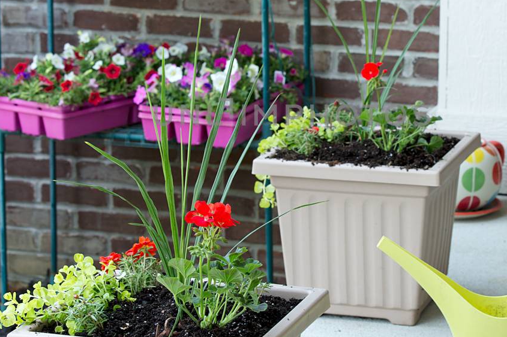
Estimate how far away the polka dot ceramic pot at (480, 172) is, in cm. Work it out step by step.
Edges: (485, 140), (476, 212)
Physical size ≈ 16.7 cm
Size in pixels = √((485 − 476)² + (212 − 140)²) = 73 px
Focal length ≈ 1160 px
Depth = focal length × physical size ÷ size in pixels = 1160 × 16.7 ÷ 73 = 265.4 cm
